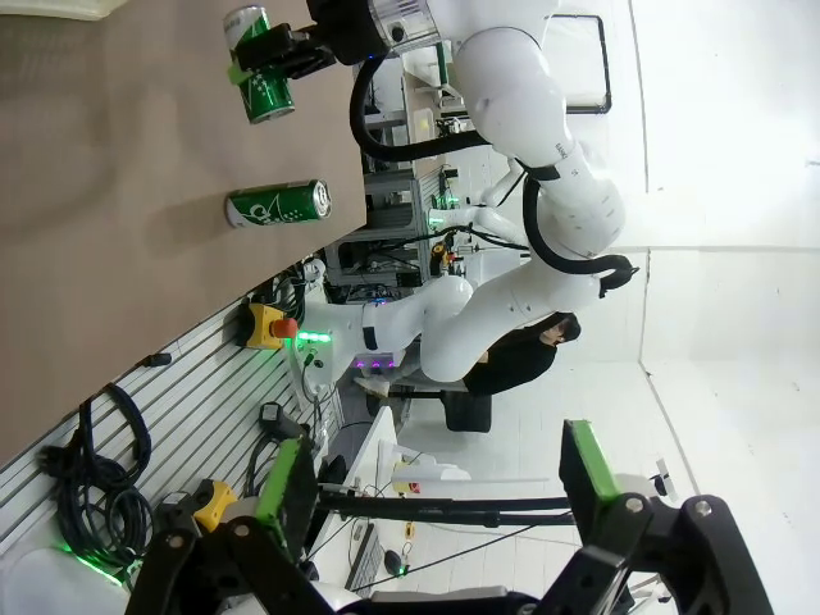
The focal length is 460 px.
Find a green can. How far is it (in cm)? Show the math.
Location: (303, 201)
Edge pixels: (275, 184), (280, 223)
Size in the image = sqrt((280 - 275)^2 + (223 - 184)^2) = 39 px
Physical size: about 4.9 cm
Distance = focal length * physical size / size in the image = 460 * 4.9 / 39 = 57.8 cm
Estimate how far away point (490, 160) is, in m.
3.940
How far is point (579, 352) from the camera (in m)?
4.585
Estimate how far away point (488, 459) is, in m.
3.516
